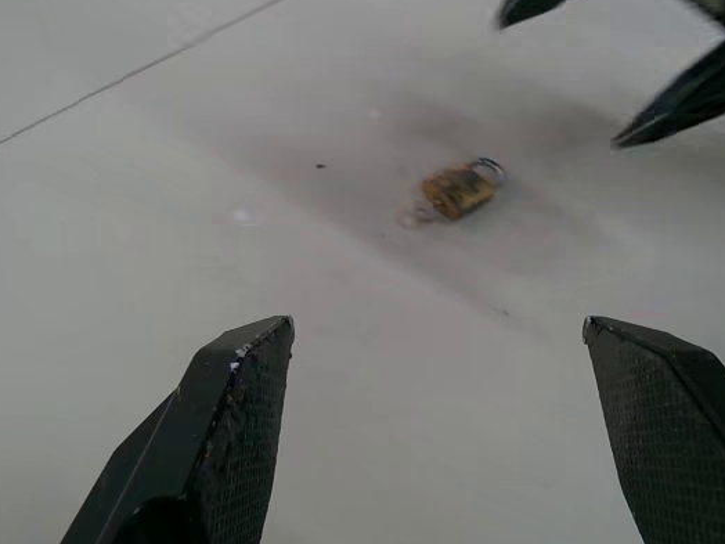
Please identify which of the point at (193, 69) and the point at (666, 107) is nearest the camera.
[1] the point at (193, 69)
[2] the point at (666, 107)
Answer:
2
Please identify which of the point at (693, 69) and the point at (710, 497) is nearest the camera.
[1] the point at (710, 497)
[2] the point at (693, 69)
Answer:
1
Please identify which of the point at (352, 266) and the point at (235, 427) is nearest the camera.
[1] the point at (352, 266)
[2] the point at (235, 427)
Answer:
2
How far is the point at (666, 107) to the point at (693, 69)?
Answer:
16 millimeters
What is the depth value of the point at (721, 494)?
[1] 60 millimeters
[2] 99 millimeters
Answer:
1
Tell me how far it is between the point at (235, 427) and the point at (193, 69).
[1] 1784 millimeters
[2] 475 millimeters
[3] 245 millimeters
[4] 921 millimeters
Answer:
3
